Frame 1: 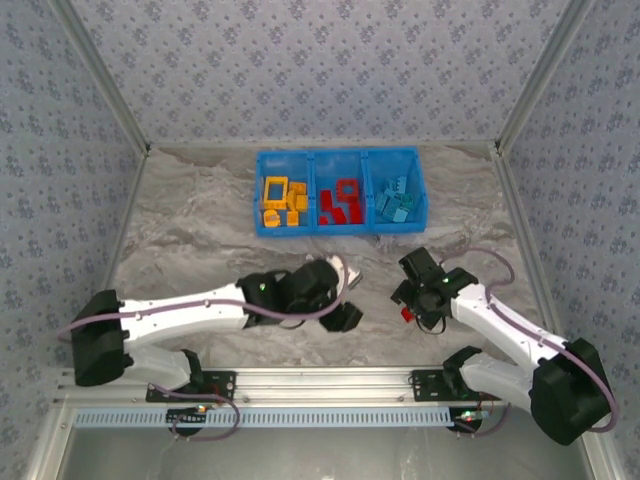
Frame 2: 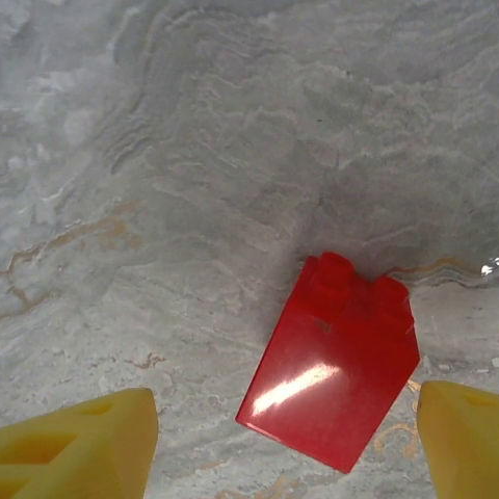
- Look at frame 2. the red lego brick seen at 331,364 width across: 3.1 cm
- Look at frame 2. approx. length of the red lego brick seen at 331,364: 4.9 cm
